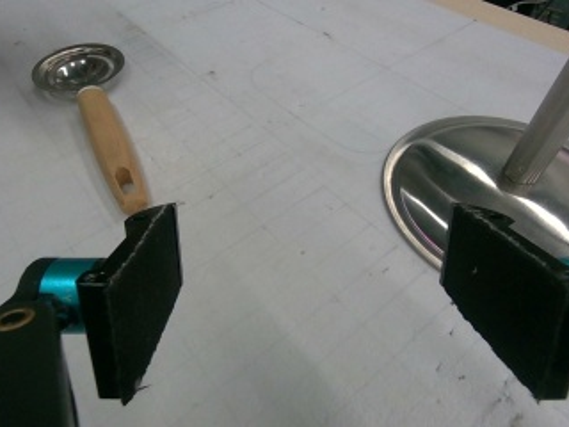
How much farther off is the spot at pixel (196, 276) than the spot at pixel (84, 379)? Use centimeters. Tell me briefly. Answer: Roughly 3.3cm farther from the camera.
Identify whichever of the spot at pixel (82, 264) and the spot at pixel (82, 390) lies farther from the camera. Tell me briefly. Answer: The spot at pixel (82, 390).
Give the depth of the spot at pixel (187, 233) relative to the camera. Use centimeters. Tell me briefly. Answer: Depth: 22.1cm.
